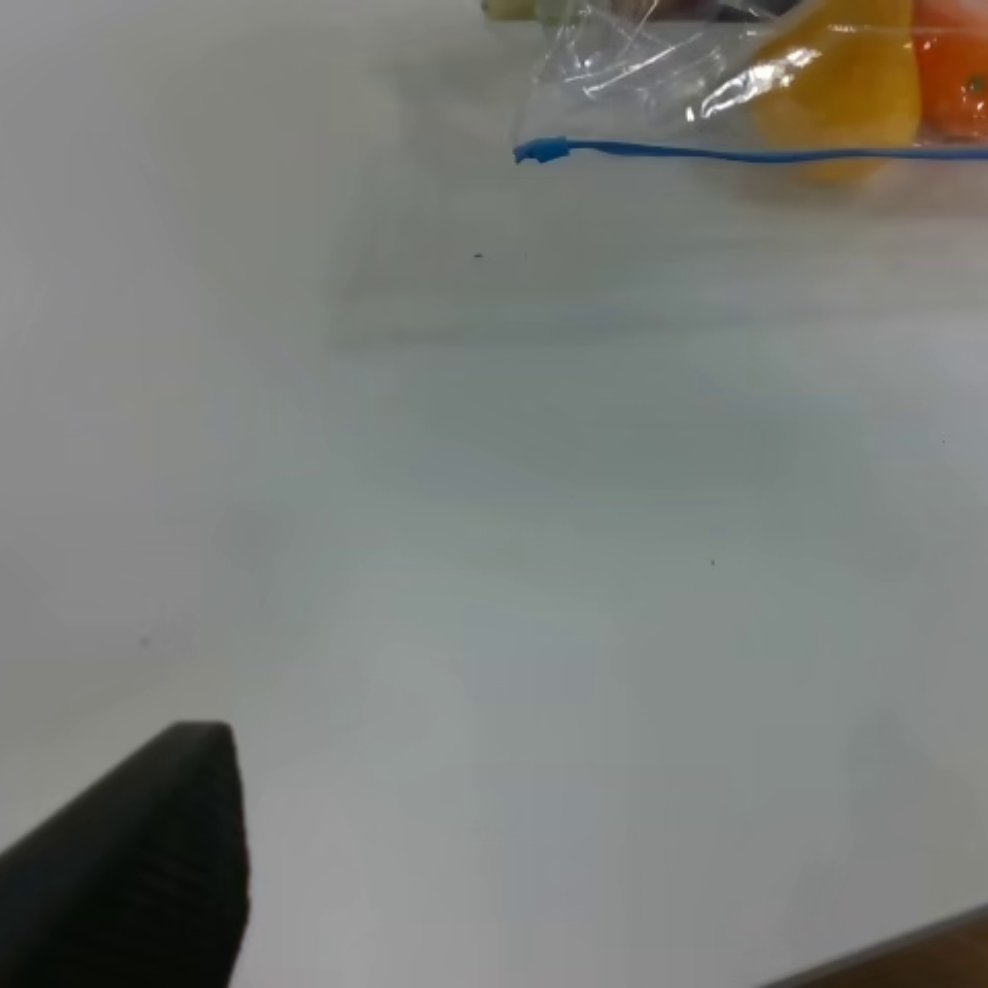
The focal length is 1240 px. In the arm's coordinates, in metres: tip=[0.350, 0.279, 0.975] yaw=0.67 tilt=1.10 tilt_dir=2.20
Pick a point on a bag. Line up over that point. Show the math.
Bag: at (657, 81)
Going straight down, the gripper lands: below the picture
Offset right in the picture ≈ 0.033 m
Offset up in the picture ≈ 0.391 m
Picture right, in the arm's axes = (cos(yaw), sin(yaw)) = (cos(0.67), sin(0.67)) = (0.784, 0.621)
Picture up, in the arm's axes = (-sin(yaw), cos(yaw)) = (-0.621, 0.784)
Move = offset right × picture right + offset up × picture up = 0.033 × (0.784, 0.621) + 0.391 × (-0.621, 0.784) = (-0.217, 0.327) m
New position = tip + move = (0.350, 0.279) + (-0.217, 0.327) = (0.133, 0.606) m
Distance to move = √((-0.217)² + 0.327²) = 0.392 m
Lined up to begin with (within 0.02 m)? 0.392 ≥ 0.02, so no
